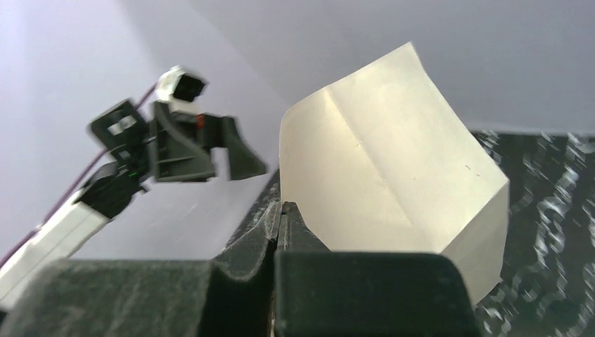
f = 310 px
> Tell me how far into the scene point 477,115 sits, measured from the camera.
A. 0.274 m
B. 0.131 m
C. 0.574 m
C
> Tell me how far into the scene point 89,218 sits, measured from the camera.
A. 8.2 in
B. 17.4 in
B
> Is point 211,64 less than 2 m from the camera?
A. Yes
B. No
A
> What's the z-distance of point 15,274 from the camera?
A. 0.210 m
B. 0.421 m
B
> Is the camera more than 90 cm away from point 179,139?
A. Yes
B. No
B
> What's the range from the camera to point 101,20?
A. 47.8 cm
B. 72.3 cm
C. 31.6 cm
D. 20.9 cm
B
